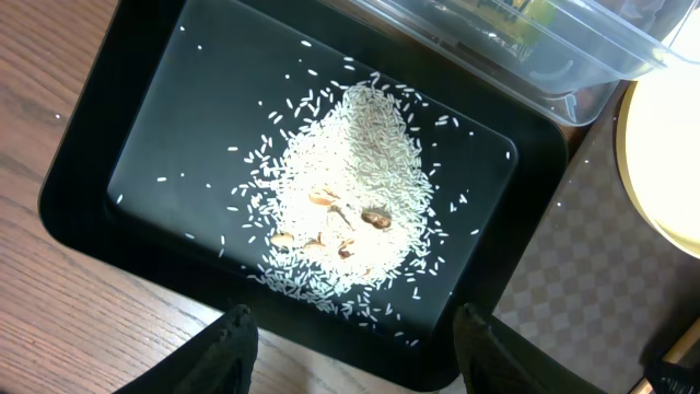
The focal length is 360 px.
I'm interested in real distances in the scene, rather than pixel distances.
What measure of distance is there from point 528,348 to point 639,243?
0.877ft

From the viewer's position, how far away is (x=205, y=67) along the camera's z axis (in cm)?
23.3

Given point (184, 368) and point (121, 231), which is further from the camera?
point (121, 231)

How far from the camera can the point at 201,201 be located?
9.50 inches

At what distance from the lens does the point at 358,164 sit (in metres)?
0.243

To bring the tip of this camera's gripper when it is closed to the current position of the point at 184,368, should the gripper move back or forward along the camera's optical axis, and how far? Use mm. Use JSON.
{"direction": "back", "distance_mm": 34}

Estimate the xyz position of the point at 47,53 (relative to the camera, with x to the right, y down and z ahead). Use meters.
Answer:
(-0.200, -0.095, 0.230)

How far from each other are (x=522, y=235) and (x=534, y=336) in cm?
9.4

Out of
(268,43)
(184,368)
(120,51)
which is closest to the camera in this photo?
(184,368)

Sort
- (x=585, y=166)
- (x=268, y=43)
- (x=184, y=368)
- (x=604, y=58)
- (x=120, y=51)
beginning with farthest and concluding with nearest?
(x=585, y=166) > (x=268, y=43) > (x=120, y=51) > (x=604, y=58) > (x=184, y=368)

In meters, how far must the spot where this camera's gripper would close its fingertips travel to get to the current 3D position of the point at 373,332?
0.176

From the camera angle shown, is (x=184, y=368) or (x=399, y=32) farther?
(x=399, y=32)

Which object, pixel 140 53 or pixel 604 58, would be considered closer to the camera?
pixel 604 58

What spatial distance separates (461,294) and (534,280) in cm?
5.8

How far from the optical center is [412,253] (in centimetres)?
25.3

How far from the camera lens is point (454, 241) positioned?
25.5 cm

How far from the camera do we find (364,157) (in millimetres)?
243

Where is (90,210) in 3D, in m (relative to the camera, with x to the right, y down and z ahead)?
(-0.171, 0.008, 0.229)

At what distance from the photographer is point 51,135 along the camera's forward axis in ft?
0.771

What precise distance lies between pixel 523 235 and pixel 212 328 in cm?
20.4

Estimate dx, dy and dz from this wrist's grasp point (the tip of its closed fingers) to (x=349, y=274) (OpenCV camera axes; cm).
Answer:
(-0.1, 2.0, 15.6)

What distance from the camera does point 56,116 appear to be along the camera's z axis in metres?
0.234

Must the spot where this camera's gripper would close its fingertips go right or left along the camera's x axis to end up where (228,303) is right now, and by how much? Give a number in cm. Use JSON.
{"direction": "left", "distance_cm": 7.7}

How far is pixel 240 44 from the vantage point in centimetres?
23.3

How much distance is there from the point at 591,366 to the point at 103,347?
0.363 meters

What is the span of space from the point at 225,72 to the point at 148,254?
129mm

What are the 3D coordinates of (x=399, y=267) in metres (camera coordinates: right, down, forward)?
(0.033, 0.049, 0.254)
